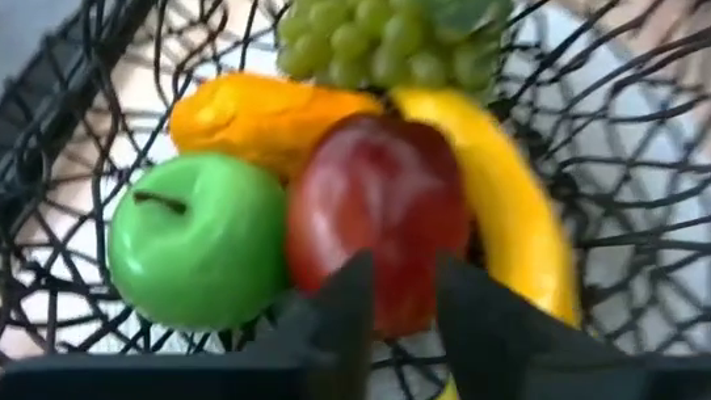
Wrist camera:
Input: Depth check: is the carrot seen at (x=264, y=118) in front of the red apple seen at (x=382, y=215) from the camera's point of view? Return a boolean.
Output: false
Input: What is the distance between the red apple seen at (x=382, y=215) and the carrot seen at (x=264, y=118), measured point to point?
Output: Around 0.087 metres, point to point.
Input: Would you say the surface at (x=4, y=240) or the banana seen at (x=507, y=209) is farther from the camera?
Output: I'd go with the surface at (x=4, y=240).
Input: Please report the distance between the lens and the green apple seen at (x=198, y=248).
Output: About 0.169 metres.
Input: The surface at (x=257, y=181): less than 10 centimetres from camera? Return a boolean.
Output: false
